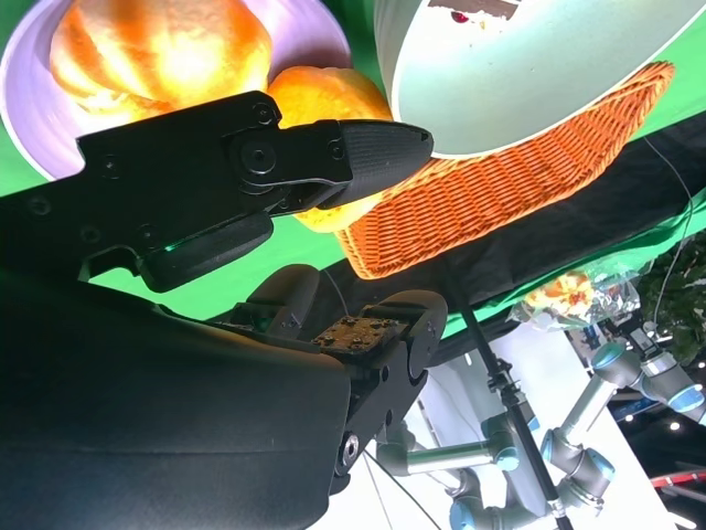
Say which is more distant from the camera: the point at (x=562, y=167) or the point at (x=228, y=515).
The point at (x=562, y=167)

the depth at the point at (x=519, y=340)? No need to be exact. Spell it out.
One thousand eight hundred fifty-five millimetres

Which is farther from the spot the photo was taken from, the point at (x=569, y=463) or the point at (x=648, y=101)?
The point at (x=569, y=463)

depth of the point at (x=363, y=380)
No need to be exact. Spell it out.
One hundred one millimetres

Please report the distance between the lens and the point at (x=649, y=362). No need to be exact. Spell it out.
One thousand twenty-seven millimetres

